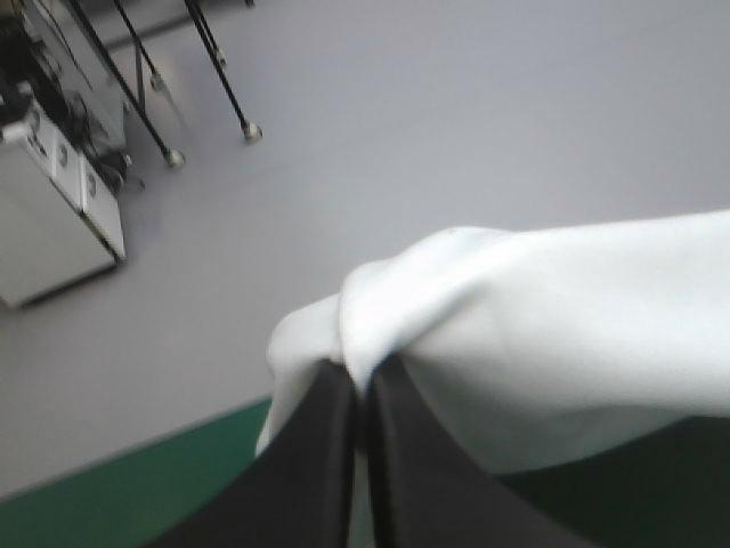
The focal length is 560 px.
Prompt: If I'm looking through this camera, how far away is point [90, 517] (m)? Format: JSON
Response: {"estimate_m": 0.458}

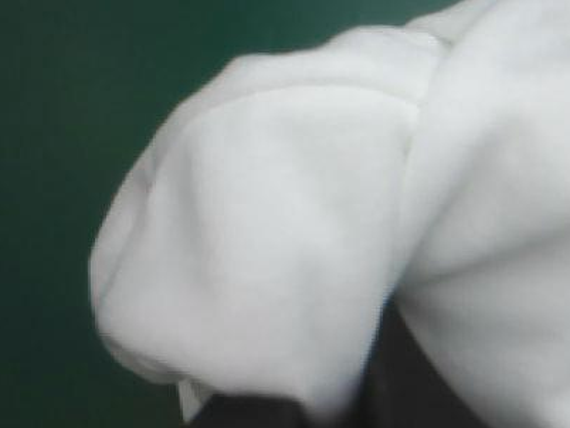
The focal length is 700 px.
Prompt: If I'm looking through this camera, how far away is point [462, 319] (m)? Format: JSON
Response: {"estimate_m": 0.118}

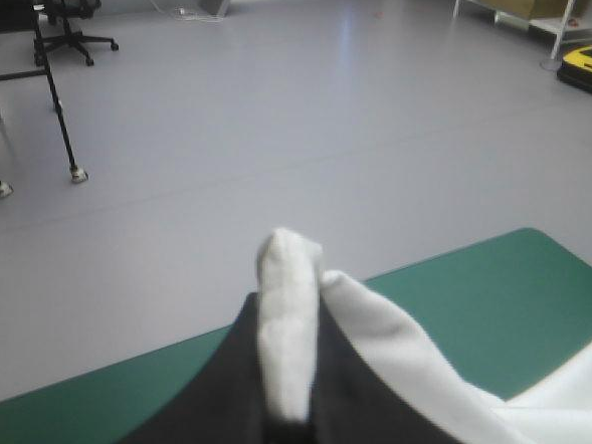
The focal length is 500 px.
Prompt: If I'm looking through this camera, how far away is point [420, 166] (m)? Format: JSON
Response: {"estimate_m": 2.534}

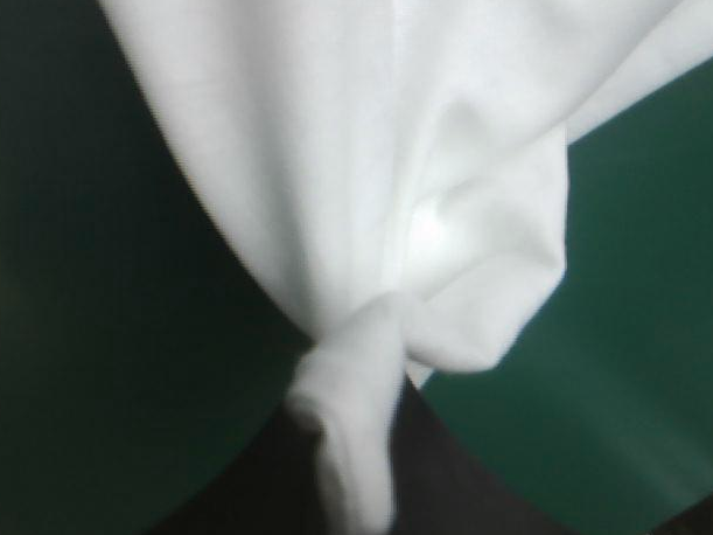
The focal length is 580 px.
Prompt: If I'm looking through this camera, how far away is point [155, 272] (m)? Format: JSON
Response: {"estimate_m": 0.135}

